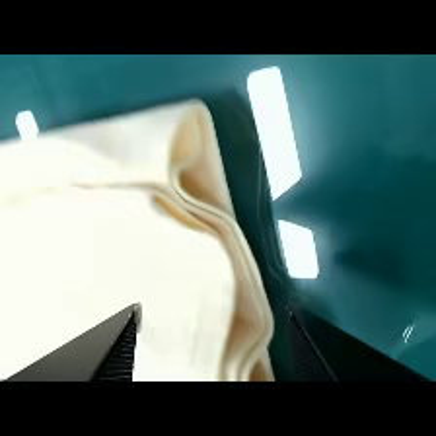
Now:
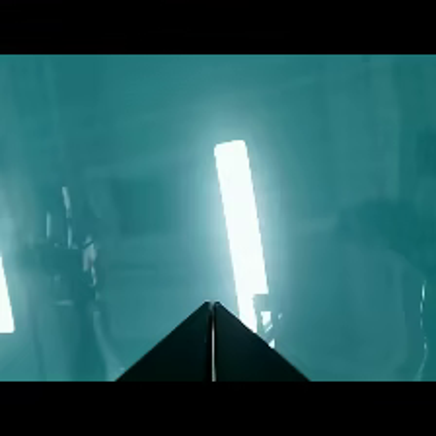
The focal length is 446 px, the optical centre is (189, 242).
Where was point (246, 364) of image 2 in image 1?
on the gripper
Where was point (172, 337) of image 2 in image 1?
on the gripper
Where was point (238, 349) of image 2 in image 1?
on the gripper
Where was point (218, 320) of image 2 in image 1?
on the gripper
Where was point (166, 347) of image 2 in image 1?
on the gripper
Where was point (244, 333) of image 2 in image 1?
on the gripper
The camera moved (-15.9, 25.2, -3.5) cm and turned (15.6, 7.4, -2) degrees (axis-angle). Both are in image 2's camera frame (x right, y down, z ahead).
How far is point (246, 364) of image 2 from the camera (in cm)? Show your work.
Match in image 1: it moves with the camera, so can't triangulate
Depth ≈ 13.4 cm
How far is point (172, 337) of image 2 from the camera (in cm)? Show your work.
Match in image 1: it moves with the camera, so can't triangulate
Depth ≈ 15.5 cm
